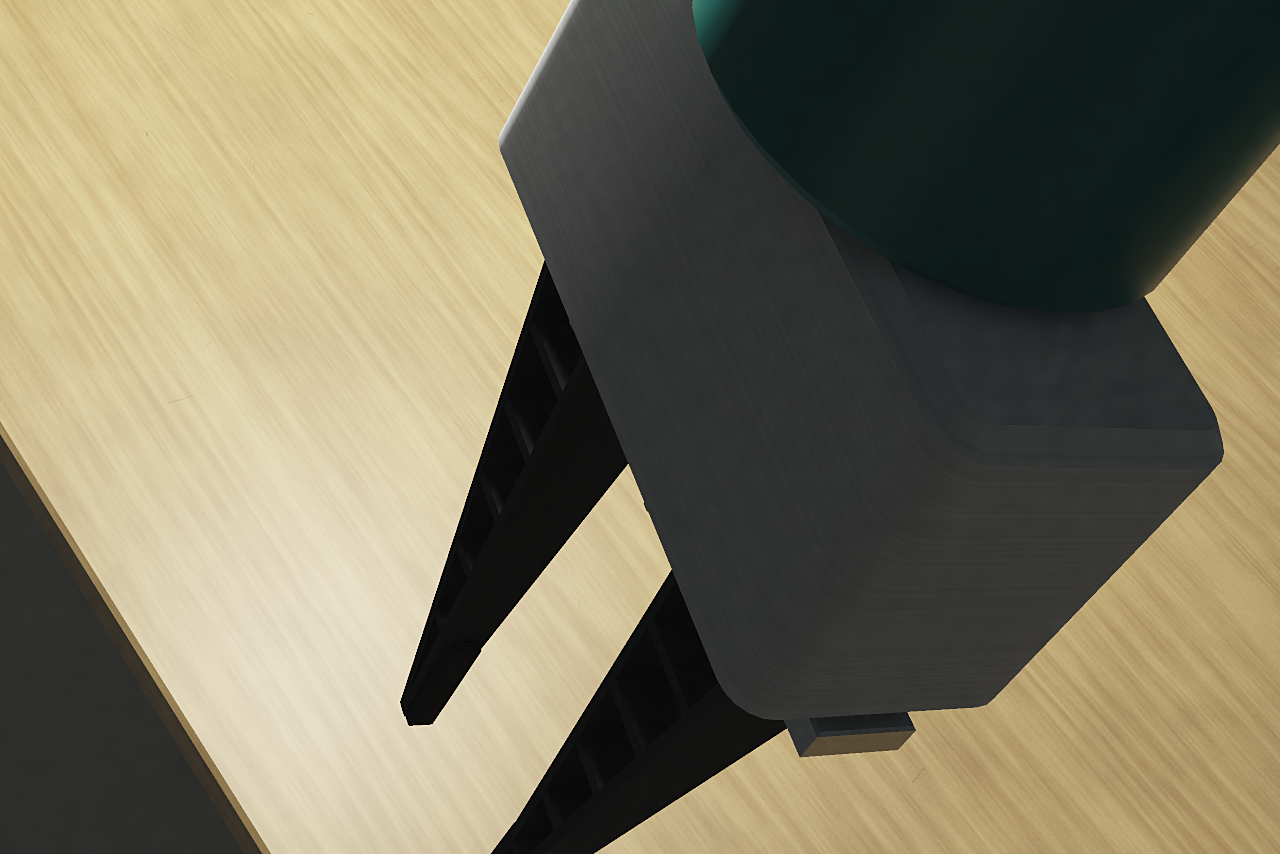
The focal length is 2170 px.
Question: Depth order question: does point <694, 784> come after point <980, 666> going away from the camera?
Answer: Yes

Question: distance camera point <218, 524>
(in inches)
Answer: 30.1

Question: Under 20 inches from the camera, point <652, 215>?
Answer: Yes

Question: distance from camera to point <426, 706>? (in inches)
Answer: 15.8

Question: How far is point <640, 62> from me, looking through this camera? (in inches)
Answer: 11.8

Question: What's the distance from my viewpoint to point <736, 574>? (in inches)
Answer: 11.0

